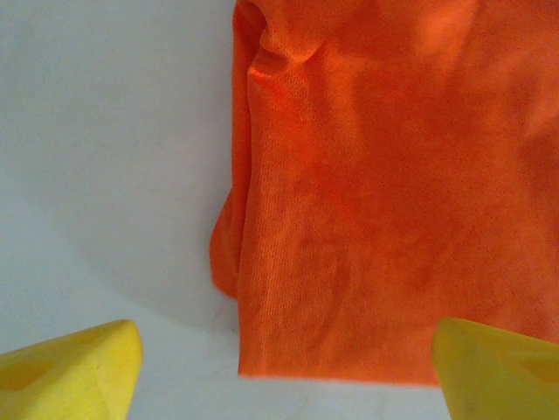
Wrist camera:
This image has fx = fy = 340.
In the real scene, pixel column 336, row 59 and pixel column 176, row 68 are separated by 7.8 centimetres, point to point.
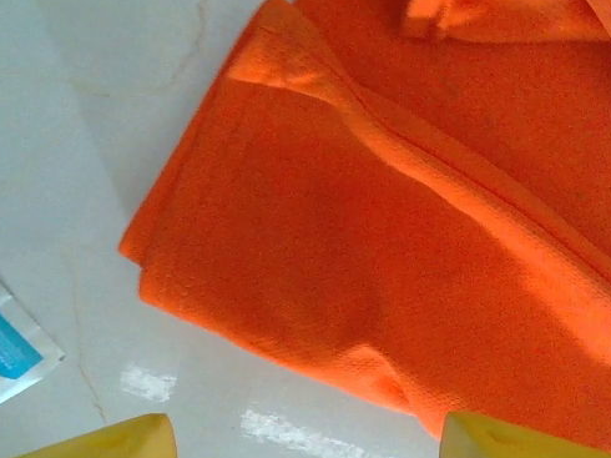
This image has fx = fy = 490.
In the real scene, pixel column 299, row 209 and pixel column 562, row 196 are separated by 9.0 centimetres, point to point.
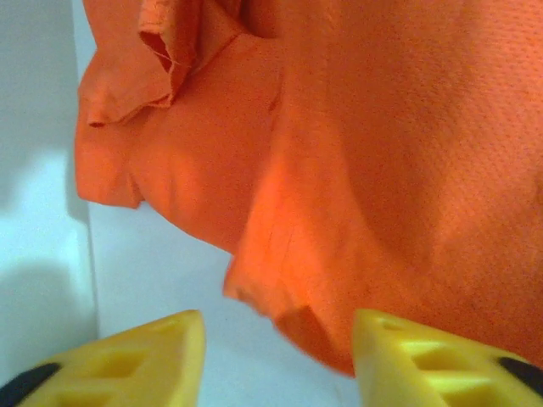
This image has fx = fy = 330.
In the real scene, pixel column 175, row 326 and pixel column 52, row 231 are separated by 36.7 centimetres, point to point.
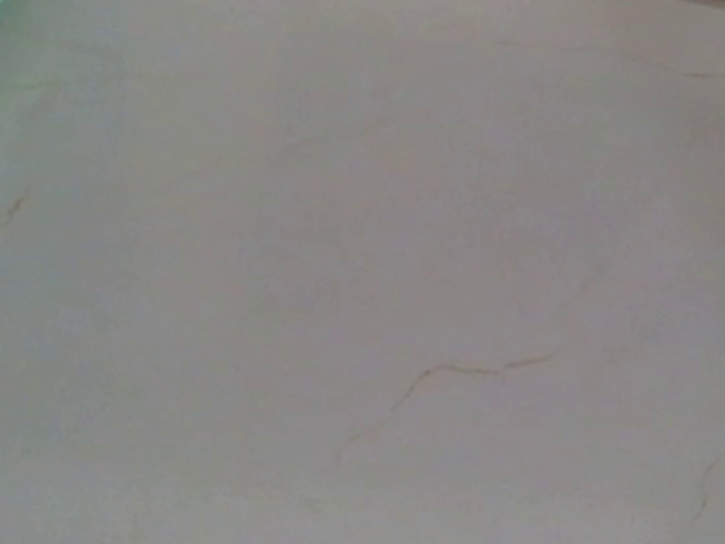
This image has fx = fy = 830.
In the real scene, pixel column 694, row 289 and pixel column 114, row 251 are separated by 31.5 centimetres, point to point.
